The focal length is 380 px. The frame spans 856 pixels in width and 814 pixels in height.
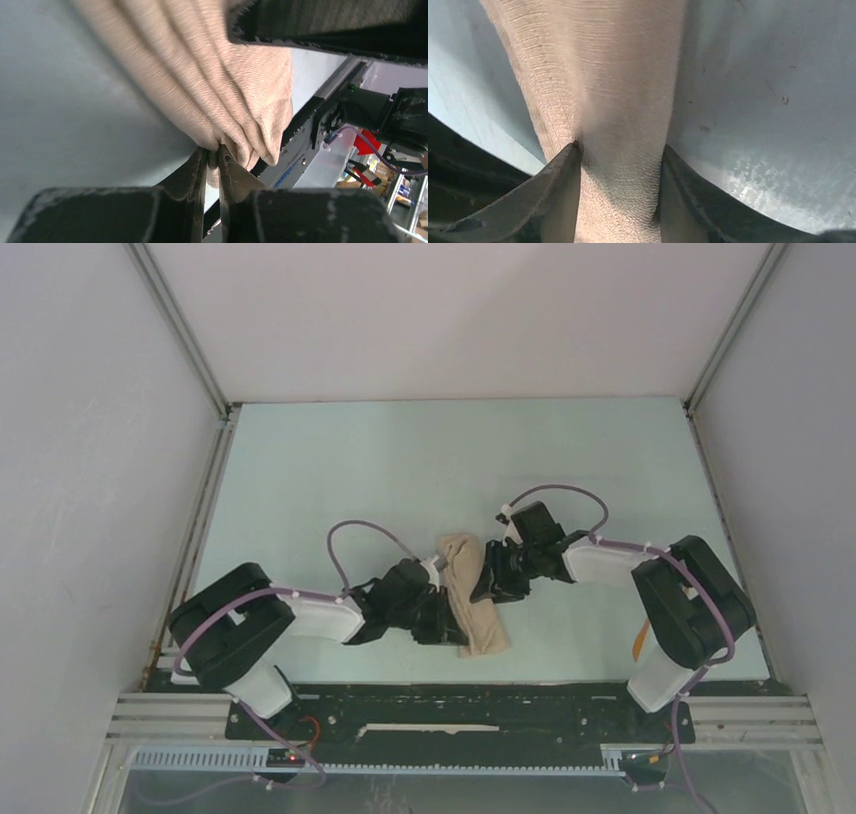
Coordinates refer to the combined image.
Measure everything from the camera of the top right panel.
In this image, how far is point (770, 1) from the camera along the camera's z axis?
0.326ft

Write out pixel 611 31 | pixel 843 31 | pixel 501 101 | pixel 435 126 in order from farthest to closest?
pixel 501 101 > pixel 435 126 > pixel 611 31 > pixel 843 31

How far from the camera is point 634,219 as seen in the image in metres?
0.147

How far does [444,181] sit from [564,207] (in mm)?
100

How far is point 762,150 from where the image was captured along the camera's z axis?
127 millimetres

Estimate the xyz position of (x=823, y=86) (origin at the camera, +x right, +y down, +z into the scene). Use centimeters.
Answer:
(4.9, -1.0, 10.3)

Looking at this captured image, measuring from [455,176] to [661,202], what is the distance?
0.352 ft

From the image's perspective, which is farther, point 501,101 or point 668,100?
point 501,101

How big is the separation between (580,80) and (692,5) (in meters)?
0.045

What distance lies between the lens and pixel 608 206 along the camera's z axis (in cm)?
15.1

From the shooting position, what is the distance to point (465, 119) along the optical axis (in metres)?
0.290

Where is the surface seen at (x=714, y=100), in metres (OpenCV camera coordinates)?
(0.024, -0.007, 0.128)

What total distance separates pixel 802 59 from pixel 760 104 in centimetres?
2.0

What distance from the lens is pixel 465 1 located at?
0.196 meters

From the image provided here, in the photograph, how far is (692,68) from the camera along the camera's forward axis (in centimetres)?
12.6

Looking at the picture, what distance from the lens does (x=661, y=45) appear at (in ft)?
0.384
